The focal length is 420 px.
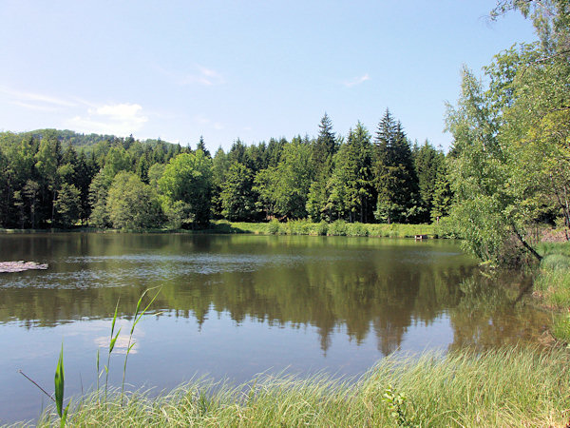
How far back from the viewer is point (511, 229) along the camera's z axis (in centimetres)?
1977

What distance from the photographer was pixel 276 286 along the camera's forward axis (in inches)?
743

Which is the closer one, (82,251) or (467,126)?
(467,126)

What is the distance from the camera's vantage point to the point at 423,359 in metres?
7.45

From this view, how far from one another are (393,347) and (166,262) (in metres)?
20.4

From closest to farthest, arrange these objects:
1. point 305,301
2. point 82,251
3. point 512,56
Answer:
point 305,301
point 512,56
point 82,251

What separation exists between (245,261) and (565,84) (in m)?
21.0

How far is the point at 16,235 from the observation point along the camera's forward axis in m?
57.2

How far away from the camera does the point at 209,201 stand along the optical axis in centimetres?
7931

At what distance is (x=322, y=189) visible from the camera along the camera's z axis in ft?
237

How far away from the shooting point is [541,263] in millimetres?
18812

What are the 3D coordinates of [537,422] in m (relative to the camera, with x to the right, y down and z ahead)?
(2.64, 2.18, 4.36)

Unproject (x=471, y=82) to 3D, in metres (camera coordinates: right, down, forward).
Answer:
(11.03, -7.78, 24.59)

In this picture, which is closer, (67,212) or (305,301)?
(305,301)

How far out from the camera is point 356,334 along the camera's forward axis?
11.4 meters

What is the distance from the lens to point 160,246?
4184cm

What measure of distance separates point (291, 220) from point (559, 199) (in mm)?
62398

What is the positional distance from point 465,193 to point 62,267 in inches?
893

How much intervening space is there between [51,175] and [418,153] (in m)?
67.0

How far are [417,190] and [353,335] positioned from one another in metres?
60.9

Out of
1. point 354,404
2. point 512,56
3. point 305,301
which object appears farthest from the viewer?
point 512,56

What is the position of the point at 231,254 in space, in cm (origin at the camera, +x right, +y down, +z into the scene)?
(-444, 334, 3444)
